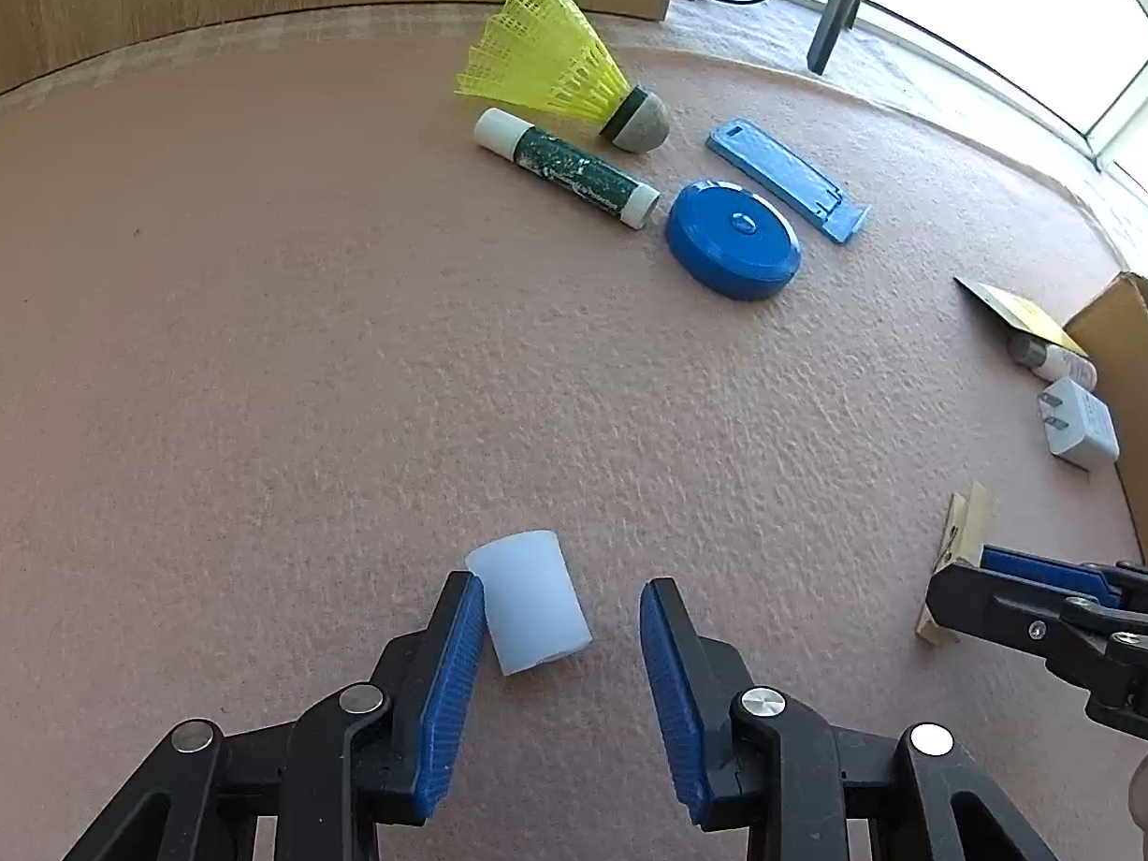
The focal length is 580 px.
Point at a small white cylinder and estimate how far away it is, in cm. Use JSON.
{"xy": [528, 602], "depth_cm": 12.2}
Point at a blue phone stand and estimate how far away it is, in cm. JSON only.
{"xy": [789, 178], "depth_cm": 22.2}
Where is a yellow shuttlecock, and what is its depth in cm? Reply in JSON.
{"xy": [559, 62], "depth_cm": 17.7}
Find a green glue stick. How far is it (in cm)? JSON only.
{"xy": [568, 170], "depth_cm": 18.1}
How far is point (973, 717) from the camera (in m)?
0.14
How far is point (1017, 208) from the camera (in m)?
0.31
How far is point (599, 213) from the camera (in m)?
0.19
